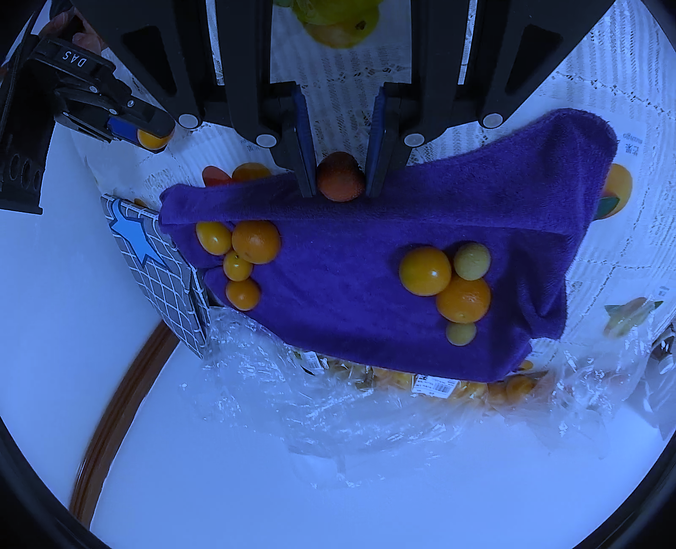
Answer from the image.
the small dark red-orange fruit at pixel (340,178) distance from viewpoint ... 0.113 m.
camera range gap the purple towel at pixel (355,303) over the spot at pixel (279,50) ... 0.145 m.
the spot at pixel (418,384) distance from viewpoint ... 0.302 m.
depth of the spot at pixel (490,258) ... 0.145 m.
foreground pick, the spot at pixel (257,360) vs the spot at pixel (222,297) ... The spot at pixel (222,297).
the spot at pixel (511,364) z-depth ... 0.186 m.
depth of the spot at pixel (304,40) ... 0.102 m.
